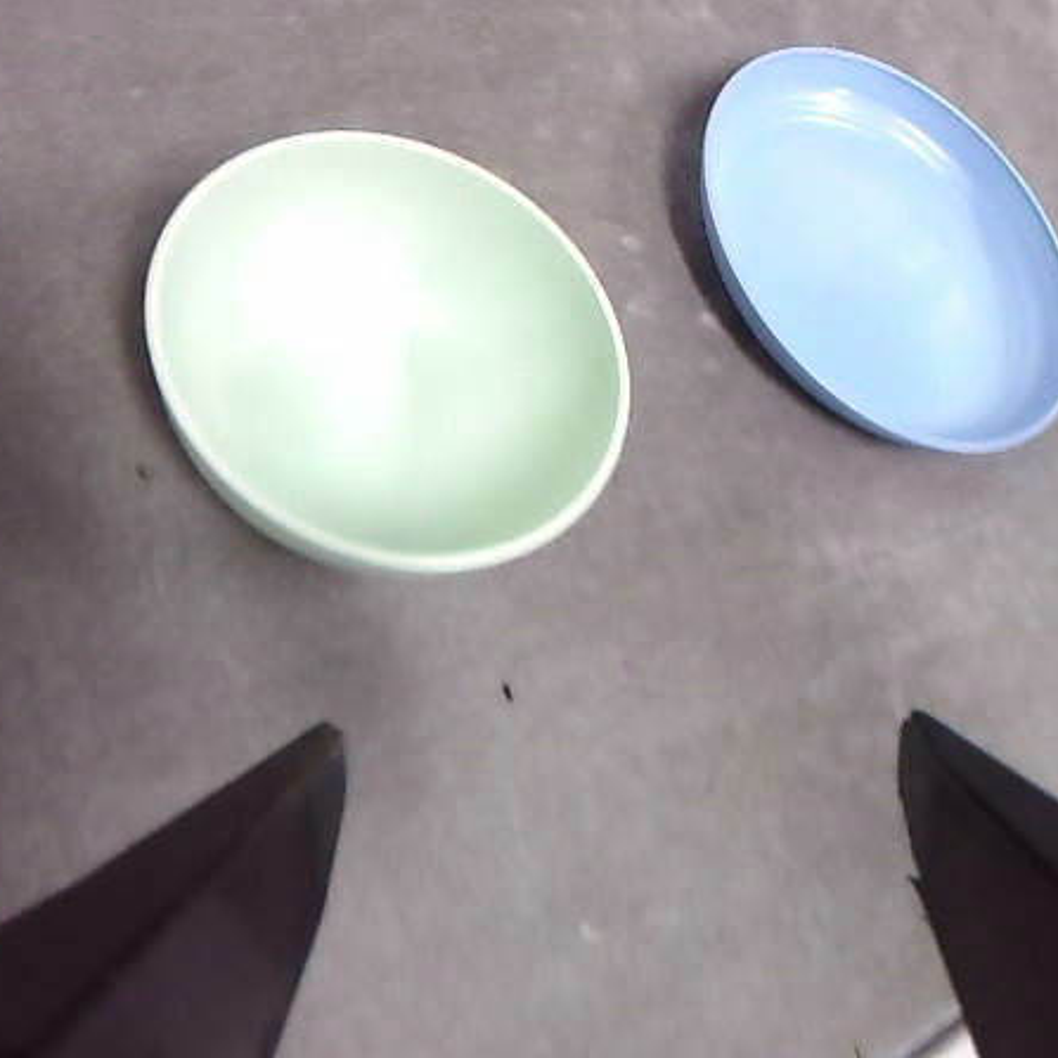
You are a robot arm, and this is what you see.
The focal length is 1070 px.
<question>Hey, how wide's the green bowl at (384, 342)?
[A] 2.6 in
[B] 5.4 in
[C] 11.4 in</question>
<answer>B</answer>
